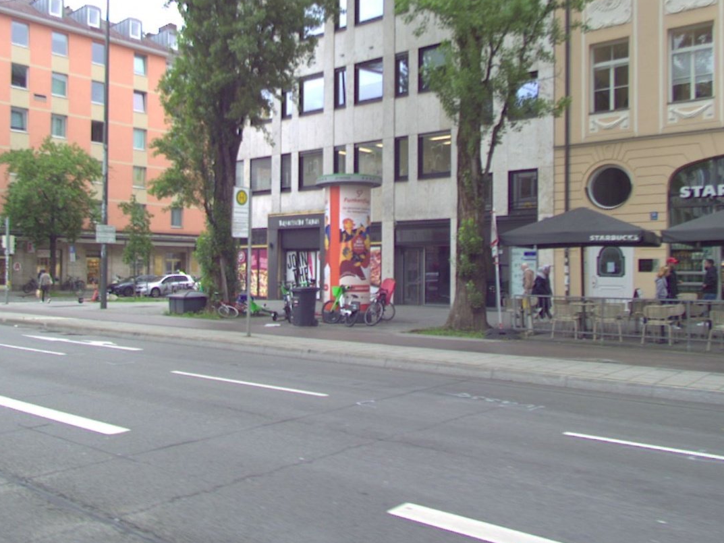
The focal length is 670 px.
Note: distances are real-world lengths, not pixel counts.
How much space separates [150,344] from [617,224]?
10.2m

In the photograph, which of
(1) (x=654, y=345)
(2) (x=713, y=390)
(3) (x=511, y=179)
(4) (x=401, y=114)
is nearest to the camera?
(2) (x=713, y=390)

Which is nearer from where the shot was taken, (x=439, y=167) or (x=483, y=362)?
(x=483, y=362)

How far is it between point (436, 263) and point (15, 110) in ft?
104

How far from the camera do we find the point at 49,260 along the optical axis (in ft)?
152

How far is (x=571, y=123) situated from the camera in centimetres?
2331

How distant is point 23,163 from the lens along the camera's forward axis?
37030 millimetres

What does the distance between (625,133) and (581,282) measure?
4.83 meters

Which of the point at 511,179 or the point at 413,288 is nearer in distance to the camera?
the point at 511,179

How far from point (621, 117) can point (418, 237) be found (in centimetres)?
978

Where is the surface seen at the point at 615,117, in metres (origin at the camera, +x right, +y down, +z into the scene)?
(8.05, -4.82, 22.55)

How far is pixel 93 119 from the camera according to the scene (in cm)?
4773

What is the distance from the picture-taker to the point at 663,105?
71.4ft

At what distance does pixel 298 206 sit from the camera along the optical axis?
98.8 ft

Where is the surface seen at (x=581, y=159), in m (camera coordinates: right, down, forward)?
(7.16, -3.61, 23.10)

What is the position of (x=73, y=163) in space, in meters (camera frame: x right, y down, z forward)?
(-17.48, -6.39, 39.08)

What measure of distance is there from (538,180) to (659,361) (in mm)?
15947

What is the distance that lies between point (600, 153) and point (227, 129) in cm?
1212

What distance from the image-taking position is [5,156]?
1473 inches

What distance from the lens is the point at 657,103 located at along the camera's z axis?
21842 mm

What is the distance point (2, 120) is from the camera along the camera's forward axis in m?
42.5

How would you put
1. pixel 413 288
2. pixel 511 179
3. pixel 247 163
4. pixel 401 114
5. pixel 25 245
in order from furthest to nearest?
pixel 25 245, pixel 247 163, pixel 413 288, pixel 401 114, pixel 511 179

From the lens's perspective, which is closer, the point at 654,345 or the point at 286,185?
the point at 654,345
